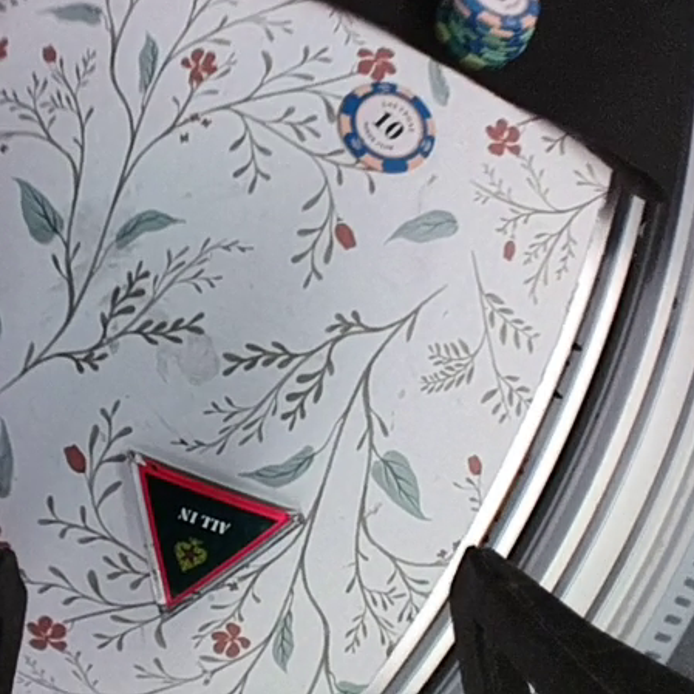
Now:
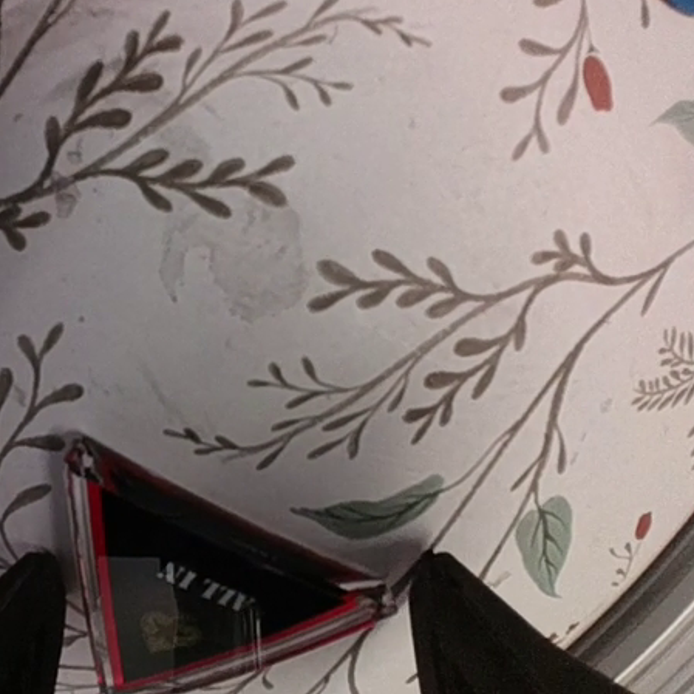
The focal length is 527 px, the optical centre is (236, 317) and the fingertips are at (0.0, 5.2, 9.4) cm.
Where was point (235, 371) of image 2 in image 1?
[197, 408]
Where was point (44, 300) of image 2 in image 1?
[109, 391]
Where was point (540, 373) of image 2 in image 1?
[349, 384]
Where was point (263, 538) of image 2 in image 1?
[228, 491]
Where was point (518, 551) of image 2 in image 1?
[380, 487]
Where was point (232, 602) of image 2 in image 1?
[218, 528]
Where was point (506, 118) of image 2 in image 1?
[296, 270]
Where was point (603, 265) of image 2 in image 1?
[371, 322]
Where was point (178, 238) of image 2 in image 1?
[162, 355]
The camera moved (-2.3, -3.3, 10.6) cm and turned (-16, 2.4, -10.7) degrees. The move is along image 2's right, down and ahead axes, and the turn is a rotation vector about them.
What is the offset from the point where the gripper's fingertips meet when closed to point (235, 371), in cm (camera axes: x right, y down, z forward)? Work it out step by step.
Match in image 1: (197, 408)
Lens distortion: small
With the camera's turn undone = (197, 408) rotated by (16, -2.4, 10.7) degrees = (173, 250)
Parallax in y = 250 − 371 = -121 px
Pixels from centre = 250 − 317 = -67 px
Depth = (focal length × move down − pixels from centre × move ahead) ÷ parallax = (527 × (-3.3) − (-67) × 10.6) ÷ (-121) = (-1739.1 − (-710.2)) ÷ (-121) = -1028.9 ÷ (-121) = 8.5 cm
Right of the camera = (x − centre x) × depth ÷ focal length = (235 − 236) × 8.5 ÷ 527 = 0.0 cm
Down from the camera = (y − centre y) × depth ÷ focal length = (371 − 317) × 8.5 ÷ 527 = 0.9 cm
Offset = (right, down, depth) − fingertips = (0.0, 0.9, 8.5) − (0.0, 5.2, 9.4) = (0.0, -4.3, -0.9) cm
If I closed now, would that point be between the fingertips? no
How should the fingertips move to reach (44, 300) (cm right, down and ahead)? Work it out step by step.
Match in image 1: (109, 391)
Lens distortion: small
With the camera's turn undone = (109, 391) rotated by (16, -2.4, 10.7) degrees = (87, 216)
Parallax in y = 216 − 300 = -84 px
Pixels from centre = 216 − 317 = -101 px
Depth = (focal length × move down − pixels from centre × move ahead) ÷ parallax = (527 × (-3.3) − (-101) × 10.6) ÷ (-84) = (-1739.1 − (-1070.6)) ÷ (-84) = -668.5 ÷ (-84) = 8.0 cm
Right of the camera ≈ -3.1 cm
Down from the camera ≈ -0.3 cm
Offset = (right, down, depth) − fingertips = (-3.1, -0.3, 8.0) − (0.0, 5.2, 9.4) = (-3.1, -5.5, -1.4) cm
If I closed now, would that point be between the fingertips? no
